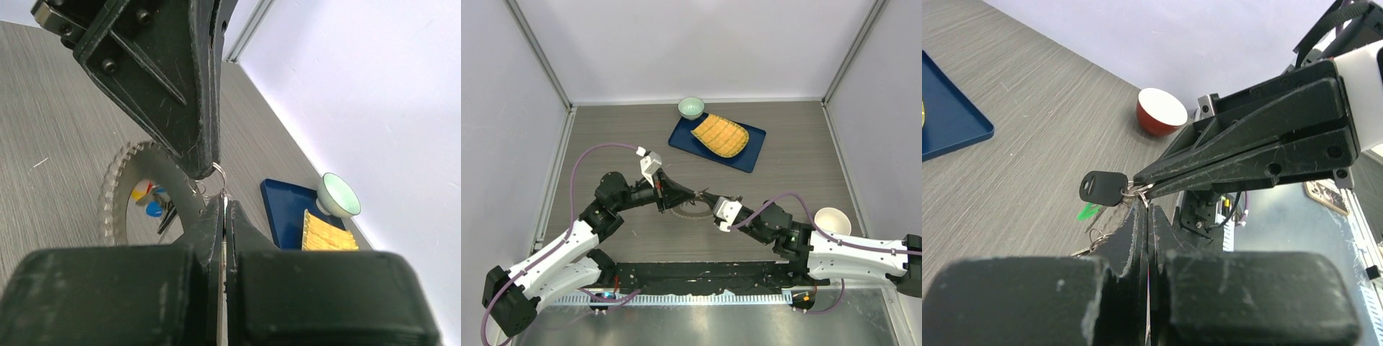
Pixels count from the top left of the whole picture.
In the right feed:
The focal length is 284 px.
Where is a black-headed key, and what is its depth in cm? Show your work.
Position in the image: (1102, 188)
Edge pixels: (1102, 205), (1104, 172)
Size in pixels = √((1104 − 1102)² + (205 − 172)²) = 33 px
True size ≈ 2.2 cm
Distance from the camera = focal length × true size / size in pixels = 284 × 2.2 / 33 = 18.9 cm
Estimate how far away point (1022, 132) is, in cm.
48.0
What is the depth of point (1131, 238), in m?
0.094
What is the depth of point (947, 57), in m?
0.510
